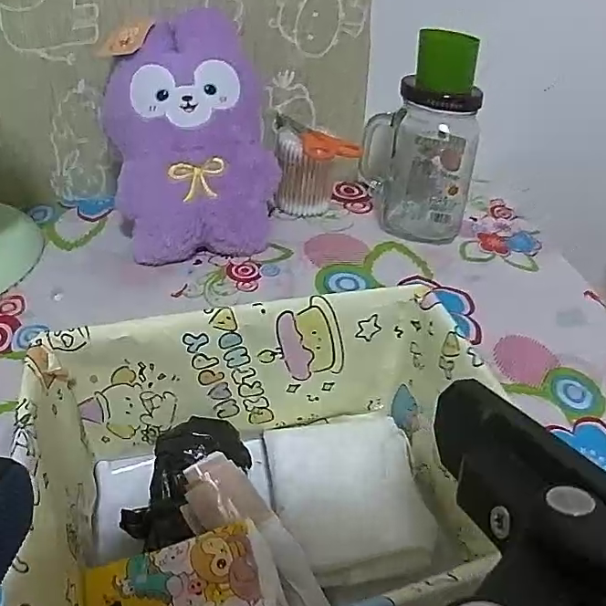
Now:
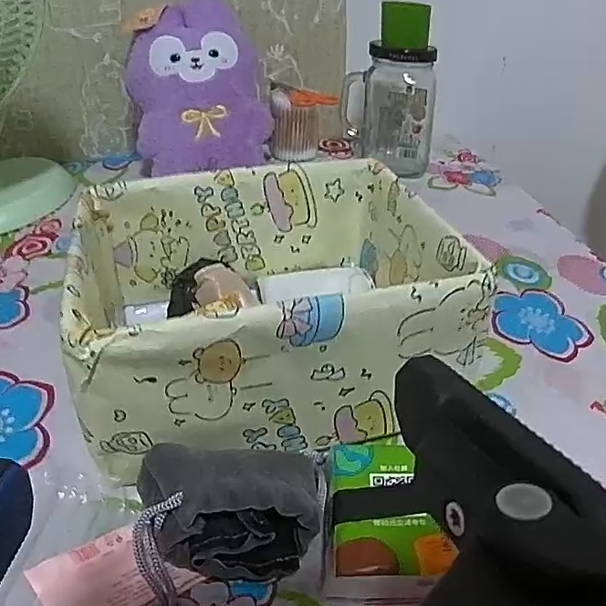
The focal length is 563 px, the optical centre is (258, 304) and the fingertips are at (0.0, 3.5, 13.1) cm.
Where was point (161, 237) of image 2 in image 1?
[139, 392]
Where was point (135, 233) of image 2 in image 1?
[105, 388]
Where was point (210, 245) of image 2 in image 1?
[204, 400]
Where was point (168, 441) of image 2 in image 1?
out of view
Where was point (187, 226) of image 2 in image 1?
[174, 380]
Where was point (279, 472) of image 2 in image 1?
out of view
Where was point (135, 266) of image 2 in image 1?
[108, 423]
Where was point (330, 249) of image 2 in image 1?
[357, 396]
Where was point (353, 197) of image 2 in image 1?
[391, 334]
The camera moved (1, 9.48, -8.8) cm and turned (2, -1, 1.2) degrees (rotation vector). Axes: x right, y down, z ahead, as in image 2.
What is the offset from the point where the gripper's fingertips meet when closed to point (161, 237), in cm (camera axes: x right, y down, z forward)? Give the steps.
In image 1: (139, 392)
Lens distortion: small
Without the rotation = (139, 392) rotated by (-2, 1, -1.2) degrees = (151, 414)
Disparity in y = 414 - 237 = 177 px
Pixels from centre = 414 - 304 = 110 px
Depth = (focal length * move down - pixels from centre * move ahead) / disparity = (563 * 9.48 - 110 * (-8.8)) / 177 = (5337.24 - (-968)) / 177 = 6305.24 / 177 = 35.6 cm
Right of the camera ~ -6.3 cm
Down from the camera ~ -4.3 cm
Offset = (right, down, depth) - fingertips = (-6.3, -4.3, 35.6) - (0.0, 3.5, 13.1) = (-6.3, -7.8, 22.5) cm
Is that point where the fingertips would close? no
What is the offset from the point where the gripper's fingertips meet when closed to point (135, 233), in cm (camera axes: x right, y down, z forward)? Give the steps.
In image 1: (105, 388)
Lens distortion: small
Without the rotation = (105, 388) rotated by (-2, 1, -1.2) degrees = (117, 411)
Disparity in y = 411 - 233 = 178 px
Pixels from centre = 411 - 304 = 107 px
Depth = (focal length * move down - pixels from centre * move ahead) / disparity = (563 * 9.48 - 107 * (-8.8)) / 178 = (5337.24 - (-941.6)) / 178 = 6278.84 / 178 = 35.3 cm
Right of the camera ~ -7.9 cm
Down from the camera ~ -4.5 cm
Offset = (right, down, depth) - fingertips = (-7.9, -4.5, 35.3) - (0.0, 3.5, 13.1) = (-7.9, -8.0, 22.2) cm
Is that point where the fingertips would close? no
